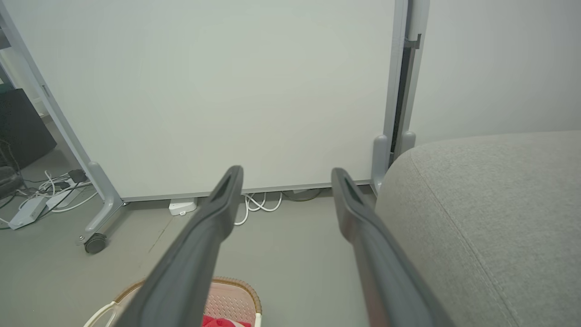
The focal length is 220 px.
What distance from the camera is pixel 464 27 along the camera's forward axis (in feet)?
1.66

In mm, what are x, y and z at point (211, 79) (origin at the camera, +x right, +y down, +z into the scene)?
(-206, -217, 585)

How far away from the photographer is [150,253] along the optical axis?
0.68 meters

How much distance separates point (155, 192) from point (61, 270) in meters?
0.36

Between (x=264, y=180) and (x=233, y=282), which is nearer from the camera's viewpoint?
(x=233, y=282)

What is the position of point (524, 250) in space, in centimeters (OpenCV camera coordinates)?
(21.8, 8.3, 19.3)

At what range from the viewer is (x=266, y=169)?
0.73 metres

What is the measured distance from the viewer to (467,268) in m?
0.21

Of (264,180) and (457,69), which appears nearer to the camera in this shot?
(457,69)

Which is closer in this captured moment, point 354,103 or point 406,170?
point 406,170

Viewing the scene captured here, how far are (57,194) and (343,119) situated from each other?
4.400ft

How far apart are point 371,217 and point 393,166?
1.301 ft

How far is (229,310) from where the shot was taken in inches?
17.76

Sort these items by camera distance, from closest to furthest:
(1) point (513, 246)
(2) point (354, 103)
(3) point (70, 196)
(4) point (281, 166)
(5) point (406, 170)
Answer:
(1) point (513, 246) → (5) point (406, 170) → (2) point (354, 103) → (4) point (281, 166) → (3) point (70, 196)

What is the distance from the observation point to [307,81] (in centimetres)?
58.2

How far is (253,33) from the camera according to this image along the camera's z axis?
0.53 meters

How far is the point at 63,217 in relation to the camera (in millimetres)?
889

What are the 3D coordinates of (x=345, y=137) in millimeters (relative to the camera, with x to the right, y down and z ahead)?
(167, -71, 664)

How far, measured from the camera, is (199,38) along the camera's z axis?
1.757 feet

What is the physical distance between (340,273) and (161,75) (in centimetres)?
69.8

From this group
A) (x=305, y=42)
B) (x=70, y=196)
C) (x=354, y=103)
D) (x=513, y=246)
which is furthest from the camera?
(x=70, y=196)

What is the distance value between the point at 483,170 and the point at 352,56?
1.275 feet

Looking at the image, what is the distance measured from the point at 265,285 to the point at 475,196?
493mm
